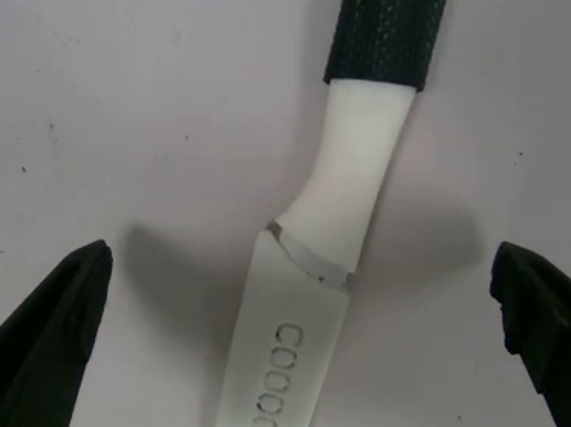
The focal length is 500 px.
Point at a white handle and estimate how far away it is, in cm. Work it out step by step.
Position in the image: (325, 221)
Edges: (314, 251), (371, 81)
Apparent span = √((371 − 314)² + (251 − 81)²) = 179 px
Actual span ≈ 3.9 cm
Depth = focal length × actual span / apparent span = 500 × 3.9 / 179 = 10.9 cm
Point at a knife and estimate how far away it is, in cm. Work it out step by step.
Position in the image: (308, 245)
Edges: (258, 240), (354, 272)
Apparent span = √((354 − 258)² + (272 − 240)²) = 101 px
Actual span ≈ 2.4 cm
Depth = focal length × actual span / apparent span = 500 × 2.4 / 101 = 11.9 cm
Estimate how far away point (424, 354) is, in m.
0.129
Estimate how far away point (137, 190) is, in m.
0.119
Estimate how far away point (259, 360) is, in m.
0.124
